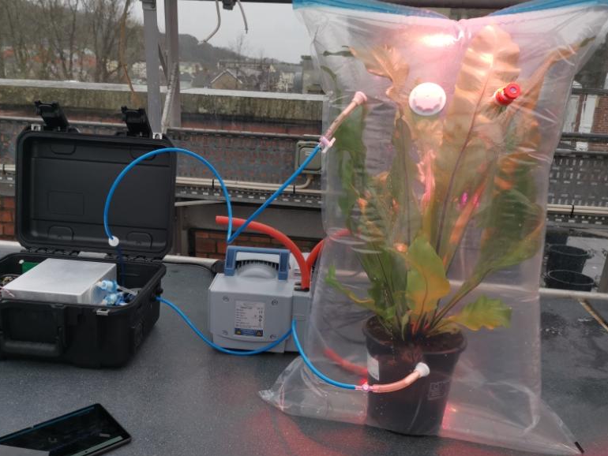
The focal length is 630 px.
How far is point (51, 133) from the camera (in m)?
1.438
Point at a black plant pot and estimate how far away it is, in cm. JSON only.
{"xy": [418, 395], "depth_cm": 103.8}
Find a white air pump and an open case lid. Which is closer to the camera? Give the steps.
White air pump: at (257, 300), depth ≈ 124.2 cm
Open case lid: at (85, 187), depth ≈ 146.7 cm
Compare the depths: 124.2 < 146.7
Answer: white air pump
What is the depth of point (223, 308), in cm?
125.8
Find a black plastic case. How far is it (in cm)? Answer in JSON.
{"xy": [64, 233], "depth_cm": 149.0}
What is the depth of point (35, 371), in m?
1.230
